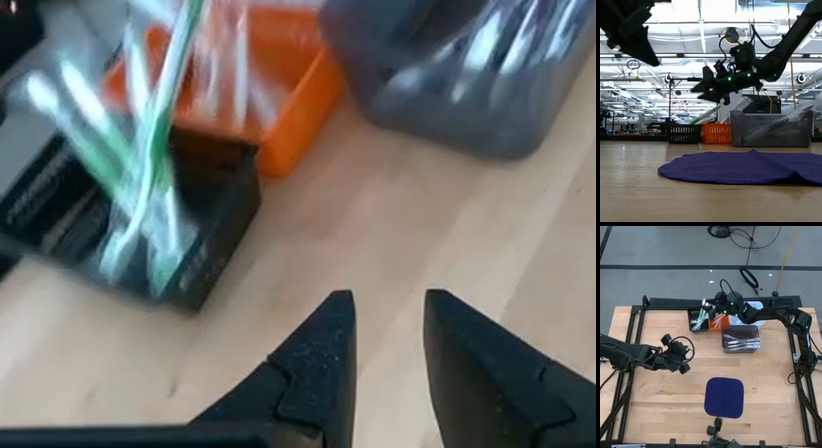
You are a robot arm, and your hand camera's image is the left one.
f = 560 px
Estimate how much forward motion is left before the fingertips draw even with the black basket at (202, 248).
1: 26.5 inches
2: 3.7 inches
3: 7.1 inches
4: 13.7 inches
3
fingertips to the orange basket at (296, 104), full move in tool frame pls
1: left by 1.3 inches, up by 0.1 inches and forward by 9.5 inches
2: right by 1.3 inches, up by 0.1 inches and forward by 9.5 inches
1
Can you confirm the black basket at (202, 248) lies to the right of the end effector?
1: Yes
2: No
2
